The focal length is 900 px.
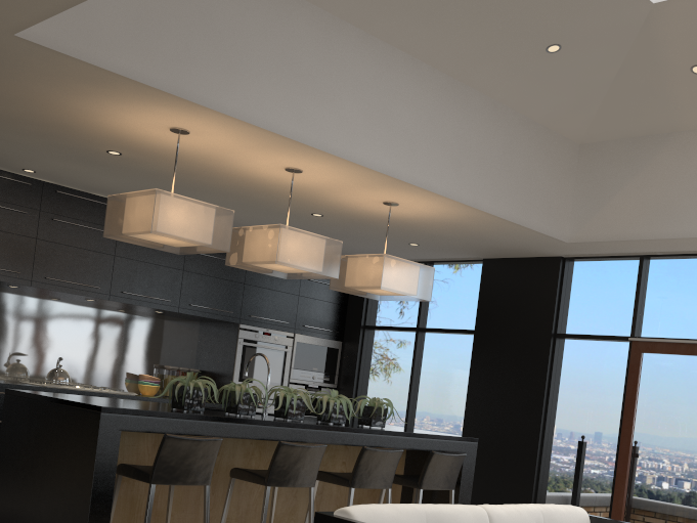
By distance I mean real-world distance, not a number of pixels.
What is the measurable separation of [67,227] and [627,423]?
498cm

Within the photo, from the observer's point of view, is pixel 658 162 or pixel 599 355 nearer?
pixel 658 162

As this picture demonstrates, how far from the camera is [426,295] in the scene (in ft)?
22.1

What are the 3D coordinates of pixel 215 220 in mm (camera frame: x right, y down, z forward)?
(-786, -235, 5459)

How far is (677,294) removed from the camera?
737 cm

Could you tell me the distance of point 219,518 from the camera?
18.8 feet

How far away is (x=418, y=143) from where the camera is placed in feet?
20.6

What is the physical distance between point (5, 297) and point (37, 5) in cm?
469

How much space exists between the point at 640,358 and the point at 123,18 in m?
4.82

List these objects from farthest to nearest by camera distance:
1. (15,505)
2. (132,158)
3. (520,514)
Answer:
(132,158) > (15,505) > (520,514)

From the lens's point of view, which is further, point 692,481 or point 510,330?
point 510,330

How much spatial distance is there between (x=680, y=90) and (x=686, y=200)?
81 cm

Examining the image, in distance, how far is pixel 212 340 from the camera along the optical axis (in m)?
9.30

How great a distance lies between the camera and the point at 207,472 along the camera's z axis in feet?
16.2

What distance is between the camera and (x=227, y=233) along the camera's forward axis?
552 centimetres

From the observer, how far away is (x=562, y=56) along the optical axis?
20.9ft

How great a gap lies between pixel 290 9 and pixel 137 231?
61.7 inches

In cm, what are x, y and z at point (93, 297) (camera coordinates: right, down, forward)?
(-222, 32, 795)

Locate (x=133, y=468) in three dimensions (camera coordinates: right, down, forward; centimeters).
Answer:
(-118, 112, 486)

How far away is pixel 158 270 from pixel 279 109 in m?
3.38

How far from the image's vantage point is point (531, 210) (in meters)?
7.16

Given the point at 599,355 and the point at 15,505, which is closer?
the point at 15,505

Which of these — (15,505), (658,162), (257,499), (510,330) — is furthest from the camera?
(510,330)
